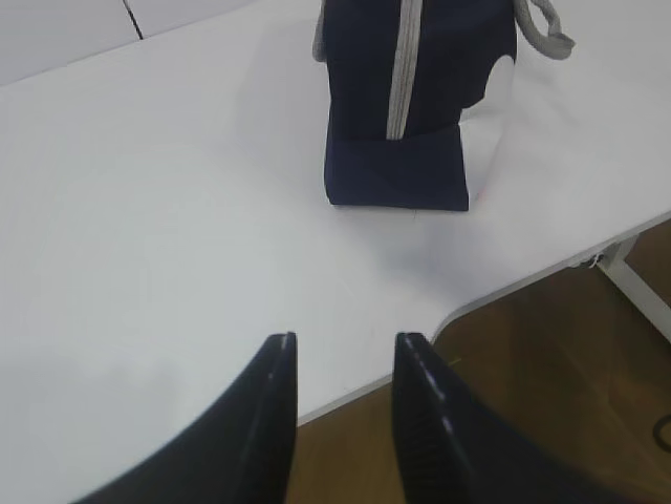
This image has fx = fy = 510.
Question: Could you estimate how far point x=589, y=400 is from the camera in m? Just the number.
Answer: 1.047

Question: Give the pixel coordinates of the bag.
Answer: x=405, y=95

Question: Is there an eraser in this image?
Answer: no

Question: Any worktop in view?
Answer: yes

